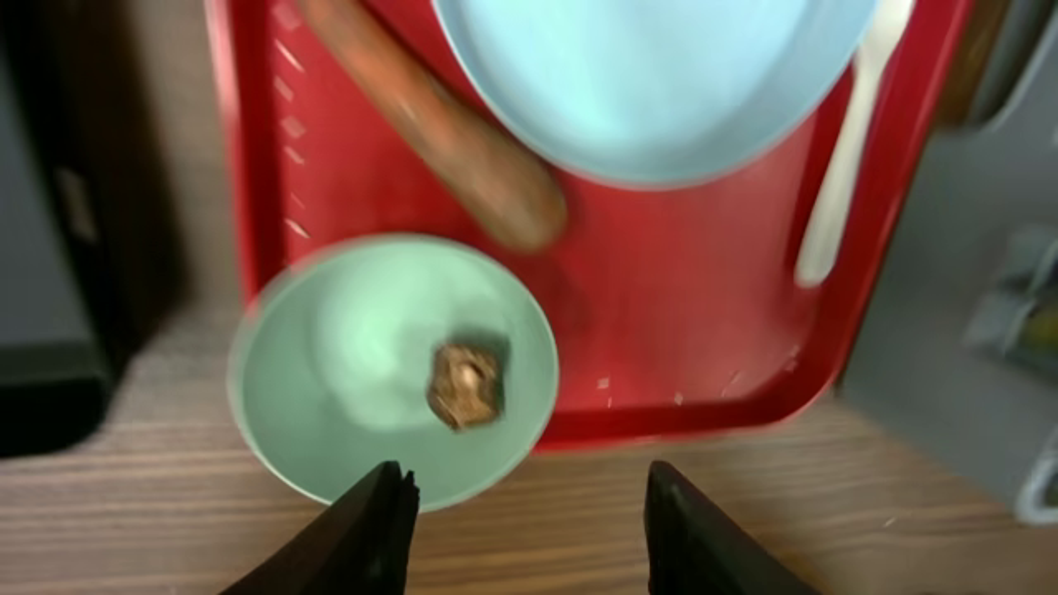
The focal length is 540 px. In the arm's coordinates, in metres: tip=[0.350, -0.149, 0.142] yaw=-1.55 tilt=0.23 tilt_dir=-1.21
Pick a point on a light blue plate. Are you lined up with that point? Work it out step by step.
Light blue plate: pixel (648, 90)
Going straight down, the gripper lands at: (453, 257)
Offset right in the picture ≈ 0.085 m
Offset up in the picture ≈ 0.066 m
Picture right, in the arm's axes = (cos(yaw), sin(yaw)) = (cos(-1.55), sin(-1.55)) = (0.021, -1.000)
Picture up, in the arm's axes = (-sin(yaw), cos(yaw)) = (1.000, 0.021)
Move = offset right × picture right + offset up × picture up = 0.085 × (0.021, -1.000) + 0.066 × (1.000, 0.021) = (0.068, -0.084) m
Target = tip + move = (0.350, -0.149) + (0.068, -0.084) = (0.418, -0.233) m
Distance to move = √(0.068² + (-0.084)²) = 0.108 m
Lined up (within 0.02 m)? 0.108 ≥ 0.02, so no
